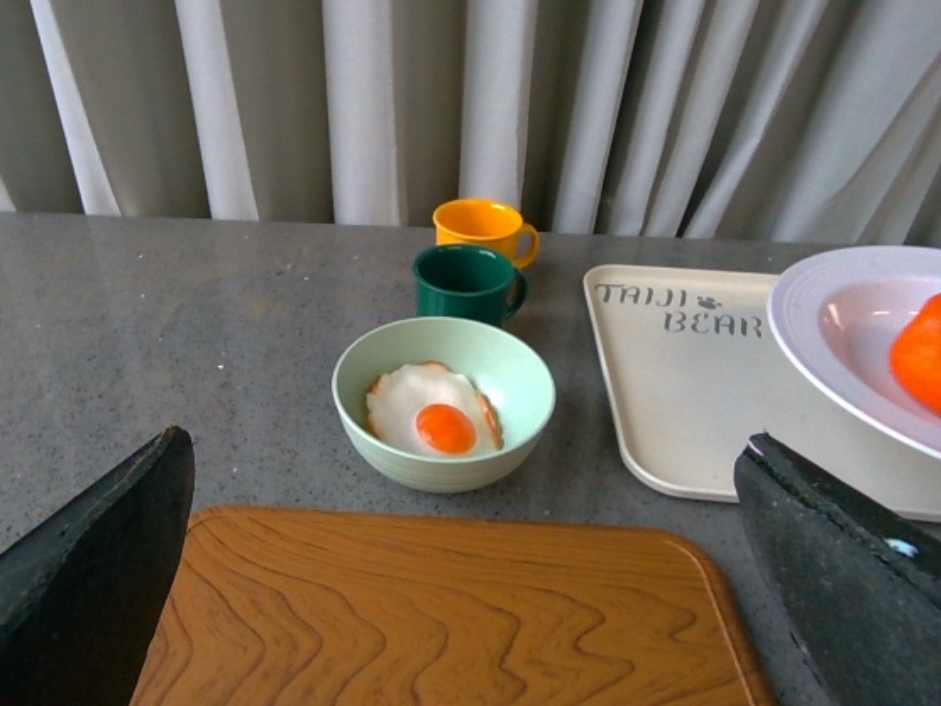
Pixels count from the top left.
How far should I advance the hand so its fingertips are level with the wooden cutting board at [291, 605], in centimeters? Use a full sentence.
Along where the gripper points, the separation between its tips and the wooden cutting board at [291, 605] is 12.7 centimeters.
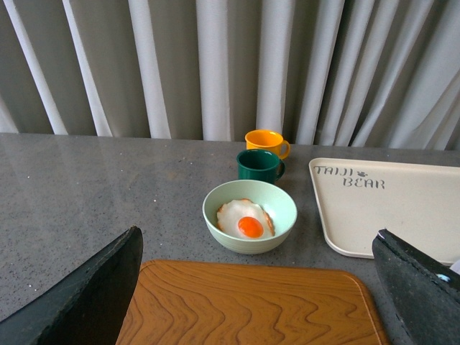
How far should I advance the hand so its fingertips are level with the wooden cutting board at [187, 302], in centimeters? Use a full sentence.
Along where the gripper points, the separation between its tips and the wooden cutting board at [187, 302] is 12.7 centimeters.
